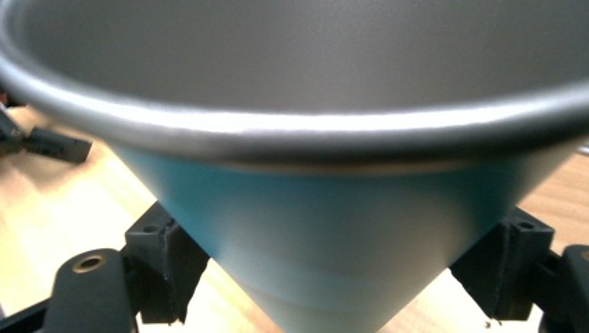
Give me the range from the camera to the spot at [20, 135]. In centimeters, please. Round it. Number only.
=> 21
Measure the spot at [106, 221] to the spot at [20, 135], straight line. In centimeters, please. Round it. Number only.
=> 9
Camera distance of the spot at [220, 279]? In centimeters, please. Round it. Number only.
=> 17
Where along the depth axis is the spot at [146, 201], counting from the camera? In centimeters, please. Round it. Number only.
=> 22
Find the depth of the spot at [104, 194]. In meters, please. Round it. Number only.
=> 0.23
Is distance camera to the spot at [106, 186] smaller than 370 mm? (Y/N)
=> Y.
